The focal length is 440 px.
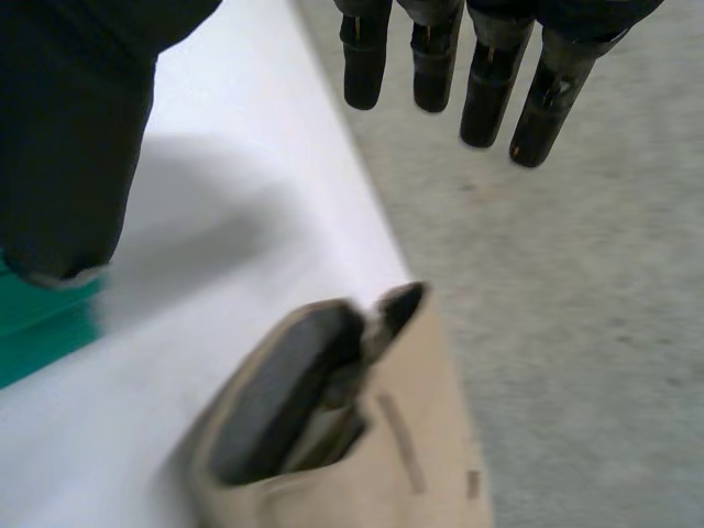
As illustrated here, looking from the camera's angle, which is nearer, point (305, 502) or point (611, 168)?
point (305, 502)

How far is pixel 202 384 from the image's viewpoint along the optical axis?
0.191m

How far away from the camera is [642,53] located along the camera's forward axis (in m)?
0.411

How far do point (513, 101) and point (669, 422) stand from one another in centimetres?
41.7

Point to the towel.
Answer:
(39,319)

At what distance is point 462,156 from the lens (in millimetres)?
493

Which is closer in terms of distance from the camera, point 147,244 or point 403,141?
point 147,244

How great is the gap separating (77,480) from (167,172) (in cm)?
13.7

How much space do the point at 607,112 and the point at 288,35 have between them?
0.330 metres

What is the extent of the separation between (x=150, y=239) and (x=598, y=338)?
1.652 feet

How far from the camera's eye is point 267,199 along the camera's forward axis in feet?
0.948

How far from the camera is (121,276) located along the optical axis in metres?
0.172

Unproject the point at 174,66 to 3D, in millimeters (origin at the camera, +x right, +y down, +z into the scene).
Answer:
(-99, -110, 244)

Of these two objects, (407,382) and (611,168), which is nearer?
(407,382)

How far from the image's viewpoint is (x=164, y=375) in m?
0.176

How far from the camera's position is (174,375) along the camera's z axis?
0.589ft

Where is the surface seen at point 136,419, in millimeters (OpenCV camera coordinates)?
(-78, 59, 160)

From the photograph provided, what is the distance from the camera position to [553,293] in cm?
50.5
